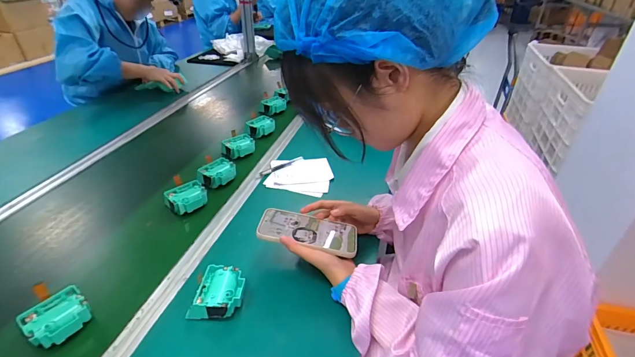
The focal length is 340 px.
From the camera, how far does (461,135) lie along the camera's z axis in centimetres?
39.7

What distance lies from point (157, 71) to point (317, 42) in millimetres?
1091

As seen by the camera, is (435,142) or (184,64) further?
(184,64)

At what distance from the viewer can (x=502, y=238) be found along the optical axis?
328mm

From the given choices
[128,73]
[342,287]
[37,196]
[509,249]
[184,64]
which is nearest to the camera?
[509,249]

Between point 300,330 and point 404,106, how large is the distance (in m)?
0.36

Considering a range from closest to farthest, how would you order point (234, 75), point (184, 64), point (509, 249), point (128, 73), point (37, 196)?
1. point (509, 249)
2. point (37, 196)
3. point (128, 73)
4. point (234, 75)
5. point (184, 64)

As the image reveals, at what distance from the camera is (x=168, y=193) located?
0.72 m

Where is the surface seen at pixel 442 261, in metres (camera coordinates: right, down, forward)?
(0.138, 0.092, 0.374)

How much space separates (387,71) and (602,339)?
952mm

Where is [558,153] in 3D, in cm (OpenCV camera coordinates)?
(92.2, -9.4, 129.8)

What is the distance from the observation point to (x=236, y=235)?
26.24 inches

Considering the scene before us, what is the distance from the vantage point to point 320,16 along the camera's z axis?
0.34 metres

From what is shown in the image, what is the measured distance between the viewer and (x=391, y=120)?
1.312ft

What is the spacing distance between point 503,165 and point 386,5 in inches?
8.12

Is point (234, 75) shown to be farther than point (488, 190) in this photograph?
Yes

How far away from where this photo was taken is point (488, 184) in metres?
0.36

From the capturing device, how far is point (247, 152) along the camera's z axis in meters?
0.91

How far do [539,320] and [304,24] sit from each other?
0.41m

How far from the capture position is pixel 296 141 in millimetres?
961

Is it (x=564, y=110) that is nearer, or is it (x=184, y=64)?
(x=564, y=110)

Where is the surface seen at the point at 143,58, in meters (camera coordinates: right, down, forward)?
(-0.700, -0.486, 1.369)

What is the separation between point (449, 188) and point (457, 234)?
5.5cm
